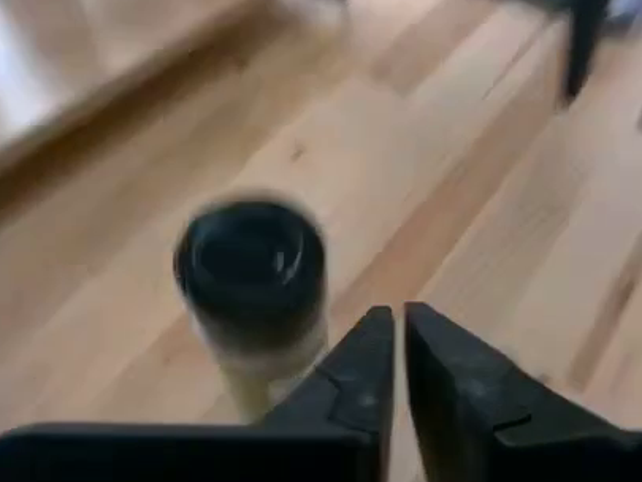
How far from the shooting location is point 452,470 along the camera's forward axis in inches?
2.78

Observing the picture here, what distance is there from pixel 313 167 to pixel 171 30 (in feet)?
0.438

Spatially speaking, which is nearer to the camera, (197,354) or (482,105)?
(197,354)

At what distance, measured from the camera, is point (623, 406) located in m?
0.234

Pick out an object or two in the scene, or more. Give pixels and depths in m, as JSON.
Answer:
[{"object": "jar", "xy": [249, 290], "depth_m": 0.155}]

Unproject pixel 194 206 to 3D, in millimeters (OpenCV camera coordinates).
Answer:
(-76, -21, 316)

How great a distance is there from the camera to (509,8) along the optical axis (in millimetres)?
438

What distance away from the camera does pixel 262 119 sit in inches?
14.15

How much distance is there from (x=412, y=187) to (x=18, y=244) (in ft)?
0.772

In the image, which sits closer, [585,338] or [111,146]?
[585,338]

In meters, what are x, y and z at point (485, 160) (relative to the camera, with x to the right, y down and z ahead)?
(0.108, -0.052, 0.330)

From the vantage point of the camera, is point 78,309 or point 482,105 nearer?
point 78,309

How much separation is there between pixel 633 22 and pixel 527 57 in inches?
4.45

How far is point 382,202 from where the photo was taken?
0.312 metres

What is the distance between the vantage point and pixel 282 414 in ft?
0.203

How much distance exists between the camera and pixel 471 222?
0.986 ft

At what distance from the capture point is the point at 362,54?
1.322ft

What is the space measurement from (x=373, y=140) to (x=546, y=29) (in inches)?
8.00
